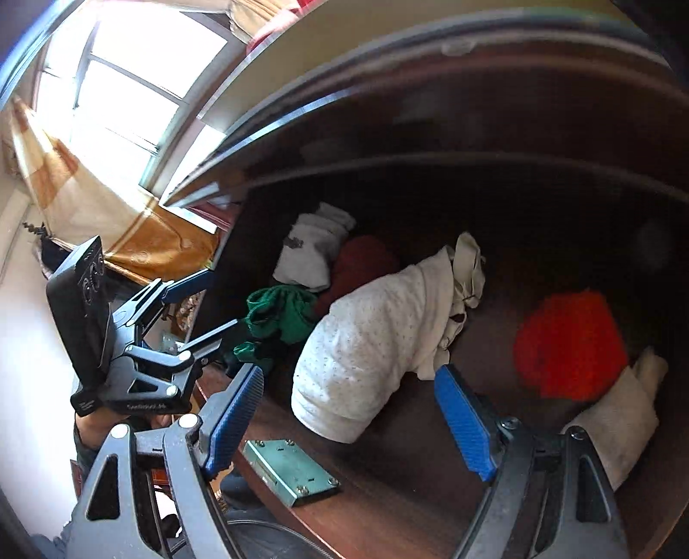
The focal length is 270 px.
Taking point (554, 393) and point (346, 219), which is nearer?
point (554, 393)

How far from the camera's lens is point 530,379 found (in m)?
0.138

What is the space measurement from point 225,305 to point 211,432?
265 mm

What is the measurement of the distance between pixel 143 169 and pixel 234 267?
2.044 meters

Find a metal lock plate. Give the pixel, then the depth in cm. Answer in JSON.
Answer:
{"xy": [293, 469], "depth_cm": 15.5}

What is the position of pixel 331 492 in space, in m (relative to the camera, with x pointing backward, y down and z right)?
(-0.153, 0.141, -0.012)

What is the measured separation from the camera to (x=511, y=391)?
14.9cm

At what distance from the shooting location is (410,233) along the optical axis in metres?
0.246

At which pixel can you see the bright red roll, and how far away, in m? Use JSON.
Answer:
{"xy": [569, 344], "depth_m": 0.120}

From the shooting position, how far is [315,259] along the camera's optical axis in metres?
0.262

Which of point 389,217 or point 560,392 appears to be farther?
point 389,217

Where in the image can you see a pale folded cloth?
(620, 413)

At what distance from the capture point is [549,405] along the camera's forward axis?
5.04 inches

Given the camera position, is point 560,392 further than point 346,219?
No

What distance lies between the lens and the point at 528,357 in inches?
5.58

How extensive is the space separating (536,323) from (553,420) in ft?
0.228

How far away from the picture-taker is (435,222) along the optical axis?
0.760 feet

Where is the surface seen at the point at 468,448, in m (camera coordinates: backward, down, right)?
(-0.076, 0.054, 0.043)

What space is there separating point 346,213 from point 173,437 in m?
0.266

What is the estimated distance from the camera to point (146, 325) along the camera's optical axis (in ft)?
0.530
